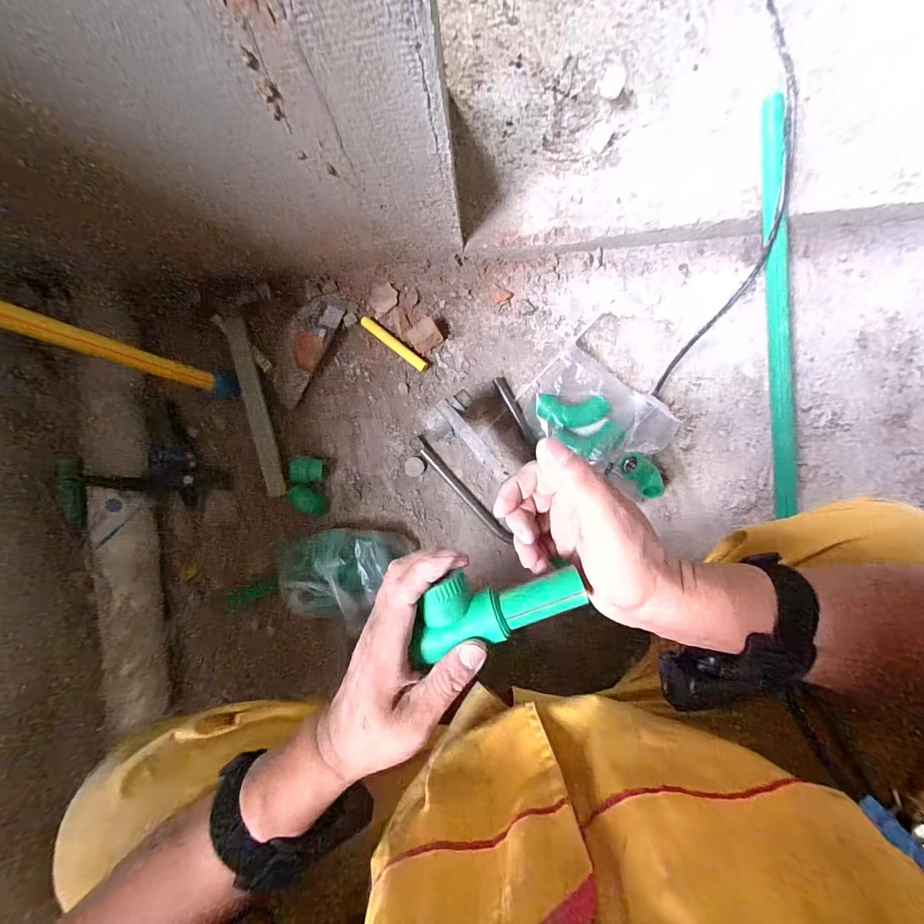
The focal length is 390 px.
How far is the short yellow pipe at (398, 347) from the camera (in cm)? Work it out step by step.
Edge pixels: (360, 317), (427, 369)
True size ≈ 13.2 cm
Size in the image = sqrt((427 - 360)^2 + (369 - 317)^2) = 85 px
Distance from the camera = focal length * true size / size in the image = 390 * 13.2 / 85 = 60.6 cm
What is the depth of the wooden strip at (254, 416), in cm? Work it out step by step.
Edge pixels: (232, 313), (278, 497)
True size ≈ 29.0 cm
Size in the image = sqrt((278 - 232)^2 + (497 - 313)^2) = 190 px
Distance from the camera = focal length * true size / size in the image = 390 * 29.0 / 190 = 59.5 cm
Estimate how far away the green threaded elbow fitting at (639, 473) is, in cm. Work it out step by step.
Edge pixels: (626, 457), (662, 495)
True size ≈ 7.9 cm
Size in the image = sqrt((662 - 626)^2 + (495 - 457)^2) = 52 px
Distance from the camera = focal length * true size / size in the image = 390 * 7.9 / 52 = 59.2 cm
